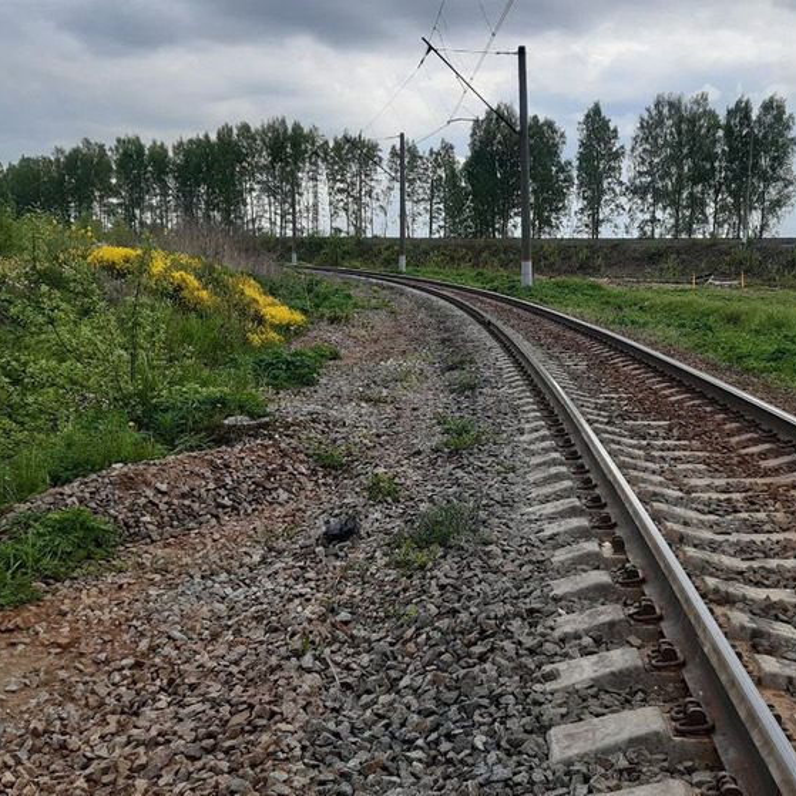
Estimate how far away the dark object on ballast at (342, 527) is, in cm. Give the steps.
Edges: (321, 536), (359, 525)
Actual size ≈ 26.3 cm
Apparent size = √((359 − 321)² + (536 − 525)²) = 40 px
Focal length ≈ 770 px
Depth = focal length × actual size / apparent size = 770 × 26.3 / 40 = 506.3 cm
